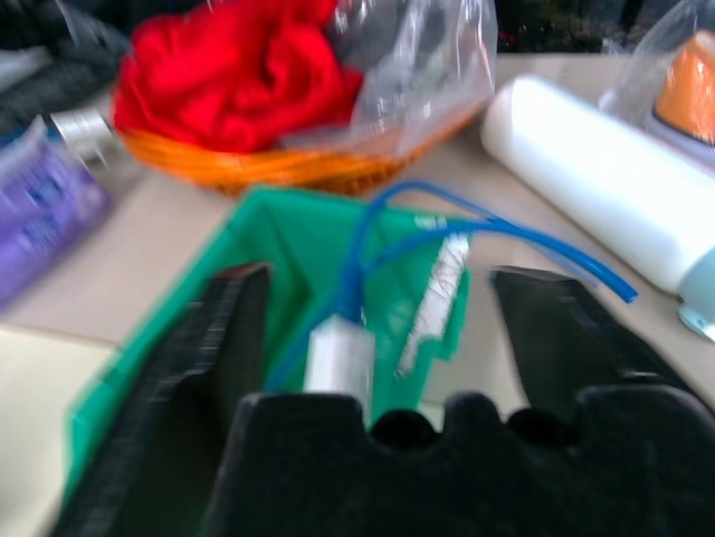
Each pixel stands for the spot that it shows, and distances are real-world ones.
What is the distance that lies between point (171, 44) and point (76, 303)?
0.20 metres

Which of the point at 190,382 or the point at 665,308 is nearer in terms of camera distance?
the point at 190,382

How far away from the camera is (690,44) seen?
27.9cm

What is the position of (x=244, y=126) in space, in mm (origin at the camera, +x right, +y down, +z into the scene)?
(-66, -87, 275)

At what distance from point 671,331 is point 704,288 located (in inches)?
1.18

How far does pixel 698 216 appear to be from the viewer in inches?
8.77

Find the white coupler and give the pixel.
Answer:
[337, 352]

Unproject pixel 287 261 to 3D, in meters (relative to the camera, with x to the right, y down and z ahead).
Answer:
(-0.036, -0.003, 0.258)

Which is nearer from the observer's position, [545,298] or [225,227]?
[545,298]

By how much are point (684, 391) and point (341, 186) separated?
0.24 meters

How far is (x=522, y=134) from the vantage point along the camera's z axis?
30.6 centimetres

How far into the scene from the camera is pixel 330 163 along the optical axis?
0.27 m

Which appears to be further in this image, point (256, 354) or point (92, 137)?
point (92, 137)

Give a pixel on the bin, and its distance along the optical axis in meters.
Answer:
(269, 252), 0.246 meters

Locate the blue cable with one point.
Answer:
[447, 218]

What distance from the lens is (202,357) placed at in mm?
65

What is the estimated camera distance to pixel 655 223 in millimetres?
238

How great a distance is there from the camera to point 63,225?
32.7 cm

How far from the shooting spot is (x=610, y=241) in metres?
0.26

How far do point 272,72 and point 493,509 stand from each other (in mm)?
306
